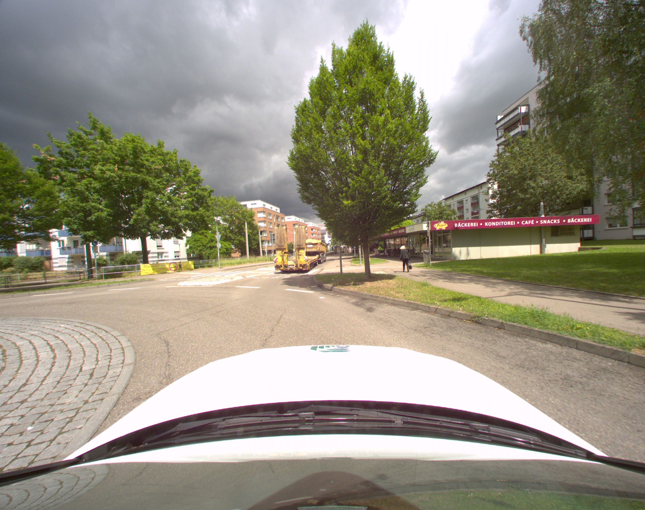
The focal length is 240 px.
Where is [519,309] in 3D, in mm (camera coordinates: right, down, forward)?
(3817, 1102, 4788)

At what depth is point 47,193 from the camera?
13.1 meters

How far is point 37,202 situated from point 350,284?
17702 mm

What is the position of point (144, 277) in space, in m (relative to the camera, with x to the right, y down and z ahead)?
(-14.65, 1.90, 19.36)

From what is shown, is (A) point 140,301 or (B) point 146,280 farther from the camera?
(B) point 146,280

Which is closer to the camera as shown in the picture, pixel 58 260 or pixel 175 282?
pixel 175 282

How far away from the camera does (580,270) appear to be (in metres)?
9.34

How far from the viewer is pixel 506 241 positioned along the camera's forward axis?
20679 millimetres

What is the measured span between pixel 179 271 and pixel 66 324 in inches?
717

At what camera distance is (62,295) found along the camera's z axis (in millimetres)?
11860

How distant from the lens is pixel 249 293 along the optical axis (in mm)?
10098

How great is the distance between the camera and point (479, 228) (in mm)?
20676

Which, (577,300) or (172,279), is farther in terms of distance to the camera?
(172,279)

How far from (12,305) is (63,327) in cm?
707

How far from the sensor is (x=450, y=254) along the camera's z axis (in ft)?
70.0

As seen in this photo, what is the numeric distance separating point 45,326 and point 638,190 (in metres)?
16.2

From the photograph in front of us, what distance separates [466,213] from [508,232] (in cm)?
6111

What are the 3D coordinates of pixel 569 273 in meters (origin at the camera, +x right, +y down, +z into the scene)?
(8.62, 0.70, 8.60)

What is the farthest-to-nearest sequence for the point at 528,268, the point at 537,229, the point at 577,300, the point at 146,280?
the point at 537,229, the point at 146,280, the point at 528,268, the point at 577,300

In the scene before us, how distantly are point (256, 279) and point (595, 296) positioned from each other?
1444 cm

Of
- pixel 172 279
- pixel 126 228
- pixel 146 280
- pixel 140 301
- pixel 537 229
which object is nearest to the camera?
pixel 140 301

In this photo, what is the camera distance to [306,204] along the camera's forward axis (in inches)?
428

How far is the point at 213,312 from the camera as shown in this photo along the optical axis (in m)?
6.99
